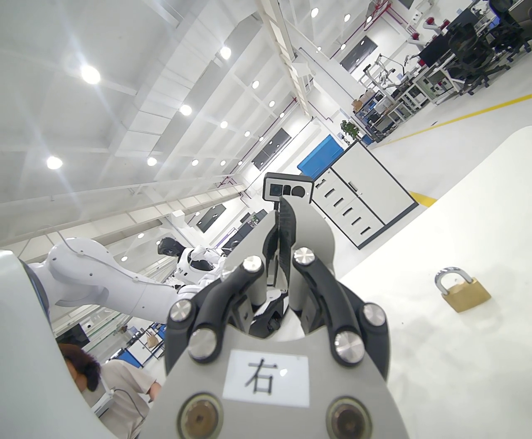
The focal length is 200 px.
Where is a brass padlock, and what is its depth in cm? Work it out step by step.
Position in the image: (468, 294)
Endpoints: (446, 301), (472, 277)
Apparent size = sqrt((472 - 446)**2 + (301 - 277)**2) = 35 px
Real size ~ 4.2 cm
Depth = focal length * real size / apparent size = 200 * 4.2 / 35 = 24.0 cm
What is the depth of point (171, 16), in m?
2.788
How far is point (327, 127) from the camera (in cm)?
656.5
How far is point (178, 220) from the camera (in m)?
6.343
